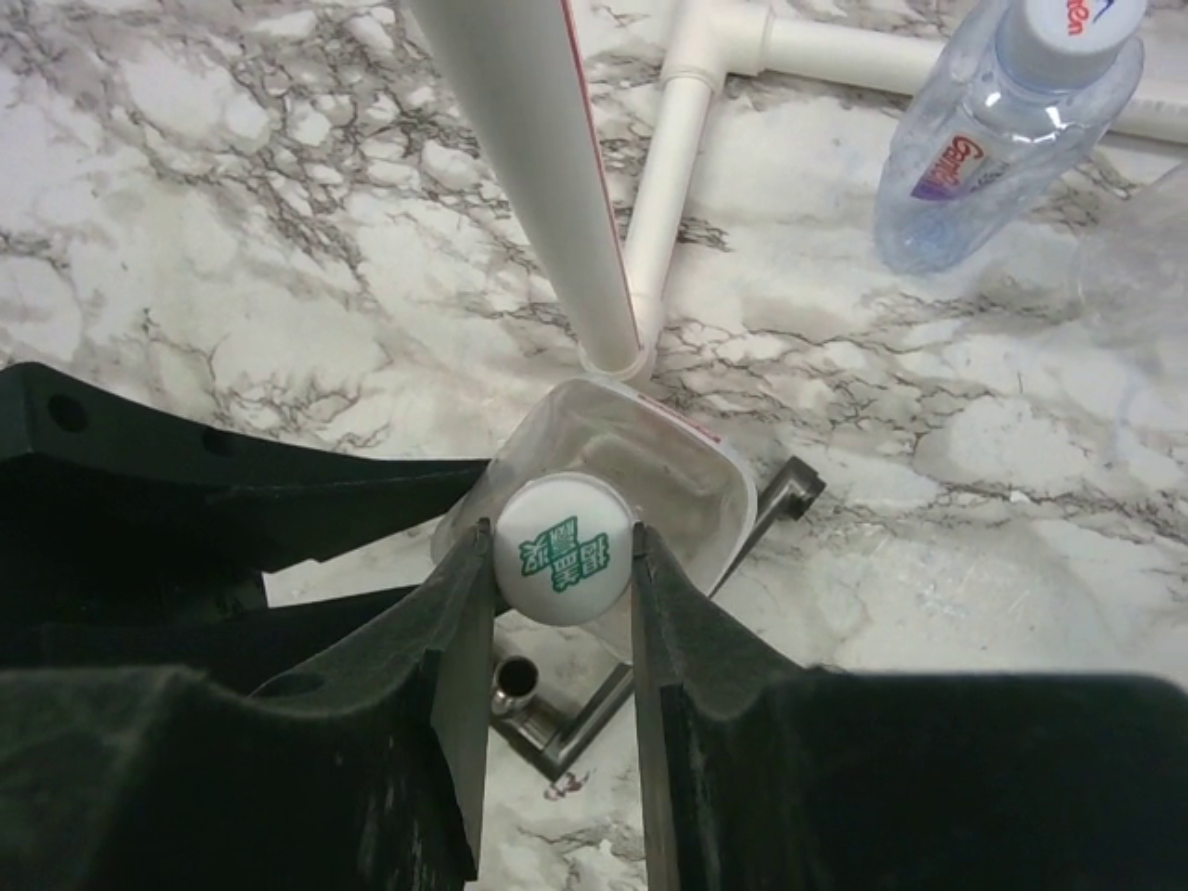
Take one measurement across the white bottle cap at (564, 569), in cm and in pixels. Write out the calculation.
True span ≈ 3.0 cm
Opposite edges: (564, 472), (564, 624)
Apparent span = 624 - 472 = 152 px
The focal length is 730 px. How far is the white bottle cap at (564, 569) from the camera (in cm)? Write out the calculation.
Distance from the camera = focal length × true span / apparent span = 730 × 3.0 / 152 = 14.4 cm
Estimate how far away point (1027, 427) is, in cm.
35.5
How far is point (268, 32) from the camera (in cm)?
44.2
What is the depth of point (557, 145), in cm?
14.4
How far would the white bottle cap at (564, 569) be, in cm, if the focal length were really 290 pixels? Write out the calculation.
Distance from the camera = focal length × true span / apparent span = 290 × 3.0 / 152 = 5.7 cm
